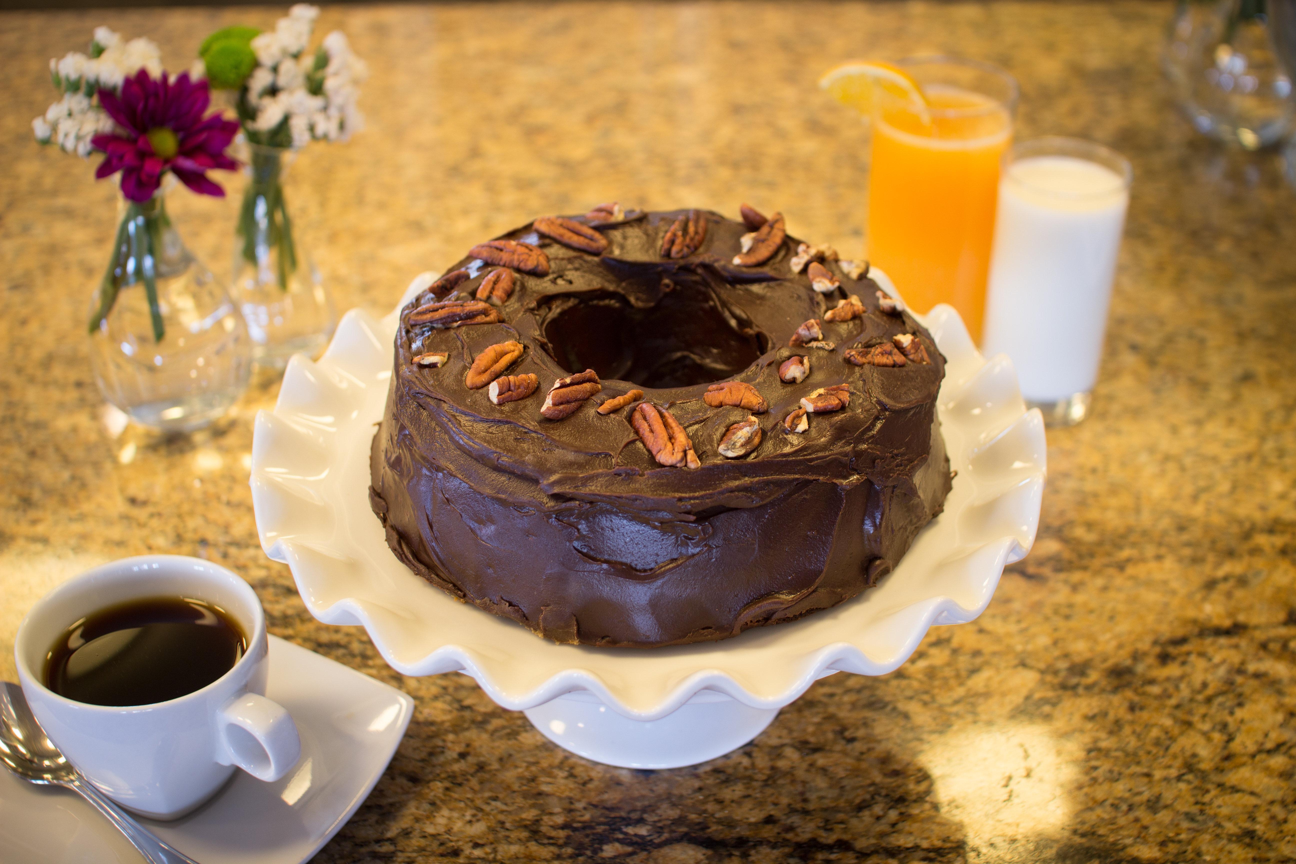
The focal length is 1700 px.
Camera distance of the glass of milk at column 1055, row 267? 84.4 cm
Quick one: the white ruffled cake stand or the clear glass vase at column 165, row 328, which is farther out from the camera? The clear glass vase
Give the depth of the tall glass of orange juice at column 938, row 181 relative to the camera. 88.6 cm
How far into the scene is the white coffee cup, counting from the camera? 59.3 cm
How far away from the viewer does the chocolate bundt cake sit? 60.6 cm
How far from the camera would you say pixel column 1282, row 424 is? 85.2 cm
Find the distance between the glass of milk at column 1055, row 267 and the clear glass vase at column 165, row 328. 43.4 cm
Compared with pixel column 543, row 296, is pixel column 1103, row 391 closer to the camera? No
